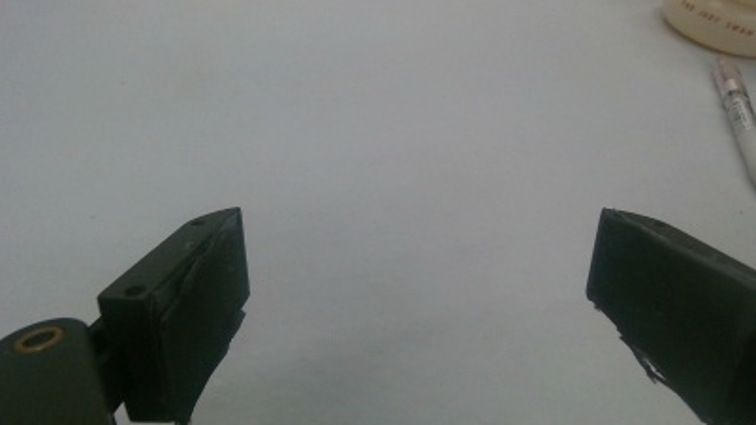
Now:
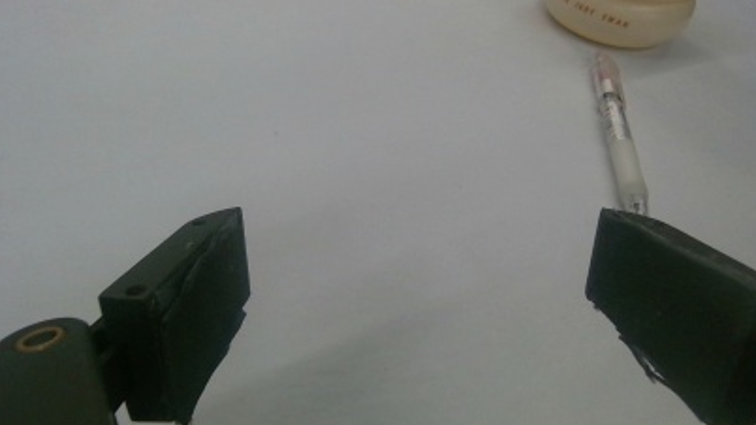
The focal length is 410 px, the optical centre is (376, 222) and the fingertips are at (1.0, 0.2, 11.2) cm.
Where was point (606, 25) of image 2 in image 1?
[730, 33]
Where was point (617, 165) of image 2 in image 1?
[746, 150]
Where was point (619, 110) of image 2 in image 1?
[746, 104]
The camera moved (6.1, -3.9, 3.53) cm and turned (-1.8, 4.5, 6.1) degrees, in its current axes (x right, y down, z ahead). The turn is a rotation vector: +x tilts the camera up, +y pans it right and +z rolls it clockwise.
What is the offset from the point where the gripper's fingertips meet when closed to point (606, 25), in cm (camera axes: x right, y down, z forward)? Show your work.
Match in image 1: (730, 33)
Lens distortion: small
Corrected for the turn = (730, 33) rotated by (1.8, -4.5, -6.1) degrees = (661, -5)
Parallax in x = 661 - 606 = 55 px
Pixels from centre = 661 - 376 = 285 px
Depth = (focal length * move right - pixels from centre * move ahead) / parallax = (410 * 6.1 - 285 * 3.53) / 55 = (2501 - 1006.05) / 55 = 1494.95 / 55 = 27.2 cm
Right of the camera ≈ 15.5 cm
Down from the camera ≈ -13.2 cm
Offset = (right, down, depth) - fingertips = (15.5, -13.2, 27.2) - (1.0, 0.2, 11.2) = (14.5, -13.4, 16.0) cm
Would closing now pinch that exact spot? no
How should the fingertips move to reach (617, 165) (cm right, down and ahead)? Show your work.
Match in image 1: (746, 150)
Lens distortion: small
Corrected for the turn = (746, 150) rotated by (1.8, -4.5, -6.1) degrees = (684, 106)
Parallax in x = 684 - 617 = 67 px
Pixels from centre = 684 - 376 = 308 px
Depth = (focal length * move right - pixels from centre * move ahead) / parallax = (410 * 6.1 - 308 * 3.53) / 67 = (2501 - 1087.24) / 67 = 1413.76 / 67 = 21.1 cm
Right of the camera ≈ 12.6 cm
Down from the camera ≈ -2.9 cm
Offset = (right, down, depth) - fingertips = (12.6, -2.9, 21.1) - (1.0, 0.2, 11.2) = (11.6, -3.1, 9.9) cm
Would closing now pinch that exact spot? no
